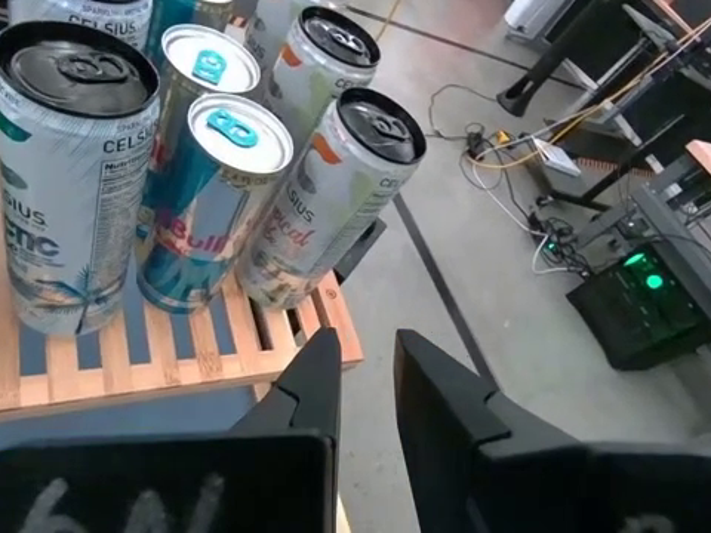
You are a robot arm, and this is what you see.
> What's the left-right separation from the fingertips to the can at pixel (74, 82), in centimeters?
10.3 centimeters to the left
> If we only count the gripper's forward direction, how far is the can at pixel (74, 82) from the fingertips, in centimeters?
about 8.5 centimeters
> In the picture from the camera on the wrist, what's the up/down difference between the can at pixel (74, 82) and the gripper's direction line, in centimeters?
5.9 centimeters up
